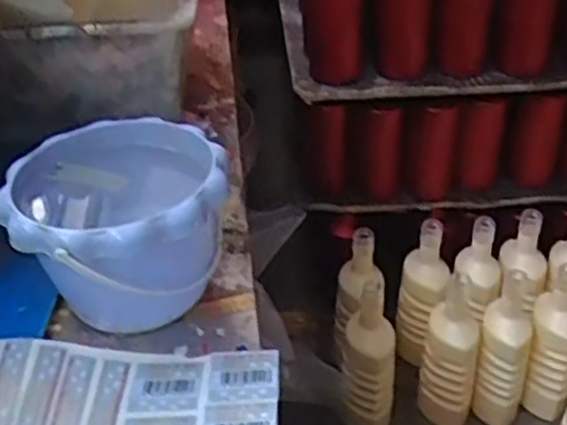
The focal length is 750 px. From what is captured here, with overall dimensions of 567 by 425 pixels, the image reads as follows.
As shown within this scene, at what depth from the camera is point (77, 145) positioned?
578 millimetres

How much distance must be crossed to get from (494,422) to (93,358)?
0.80 metres

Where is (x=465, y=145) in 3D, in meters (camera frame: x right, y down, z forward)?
(0.315, -0.115, 1.280)

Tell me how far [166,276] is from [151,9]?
44.6cm

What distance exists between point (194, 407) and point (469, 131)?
880mm

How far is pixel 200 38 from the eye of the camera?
1005 millimetres

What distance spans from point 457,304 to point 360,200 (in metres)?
0.28

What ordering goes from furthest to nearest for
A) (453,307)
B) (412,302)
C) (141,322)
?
(412,302), (453,307), (141,322)

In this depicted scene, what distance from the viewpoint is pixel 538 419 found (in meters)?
1.17

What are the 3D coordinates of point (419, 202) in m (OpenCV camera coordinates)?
(0.233, -0.016, 1.269)

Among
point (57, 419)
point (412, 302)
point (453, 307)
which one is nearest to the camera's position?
point (57, 419)

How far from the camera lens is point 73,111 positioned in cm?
75.9

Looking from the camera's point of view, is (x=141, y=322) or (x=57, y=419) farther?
(x=141, y=322)

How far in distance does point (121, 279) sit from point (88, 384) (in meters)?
0.08

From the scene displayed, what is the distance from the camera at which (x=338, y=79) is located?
1.21m

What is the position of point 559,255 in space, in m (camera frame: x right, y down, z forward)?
(0.455, 0.071, 1.211)

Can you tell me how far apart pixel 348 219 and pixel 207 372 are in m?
0.79

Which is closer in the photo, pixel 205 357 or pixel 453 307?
pixel 205 357

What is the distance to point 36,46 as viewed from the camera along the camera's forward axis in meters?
0.73

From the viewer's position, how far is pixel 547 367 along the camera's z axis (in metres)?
1.10

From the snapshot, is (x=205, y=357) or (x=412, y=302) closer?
(x=205, y=357)

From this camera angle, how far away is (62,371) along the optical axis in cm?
52.0

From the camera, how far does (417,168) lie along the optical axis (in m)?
1.26
